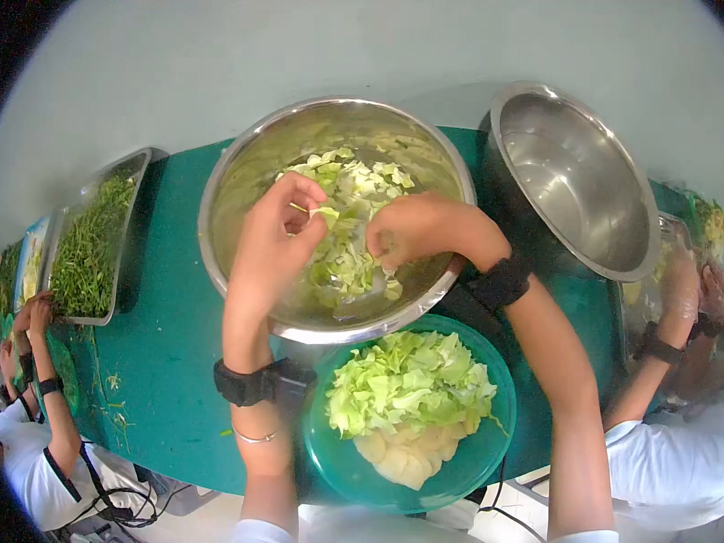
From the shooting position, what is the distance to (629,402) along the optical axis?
0.254 meters

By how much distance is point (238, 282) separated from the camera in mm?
198

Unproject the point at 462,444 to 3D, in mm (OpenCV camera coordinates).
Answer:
(128, 228, 298)

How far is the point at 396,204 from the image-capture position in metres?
0.279

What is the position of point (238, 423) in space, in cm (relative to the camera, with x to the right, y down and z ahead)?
(-13.3, 15.6, 24.1)

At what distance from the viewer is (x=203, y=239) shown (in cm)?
26.1

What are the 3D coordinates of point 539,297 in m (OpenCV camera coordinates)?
(0.154, 0.021, 0.207)

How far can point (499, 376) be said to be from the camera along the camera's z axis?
271mm

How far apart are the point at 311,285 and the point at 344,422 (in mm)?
165

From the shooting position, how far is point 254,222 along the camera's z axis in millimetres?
203

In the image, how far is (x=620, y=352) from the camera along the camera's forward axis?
313mm

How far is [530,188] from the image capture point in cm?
40.9

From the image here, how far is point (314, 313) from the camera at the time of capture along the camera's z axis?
0.334 metres
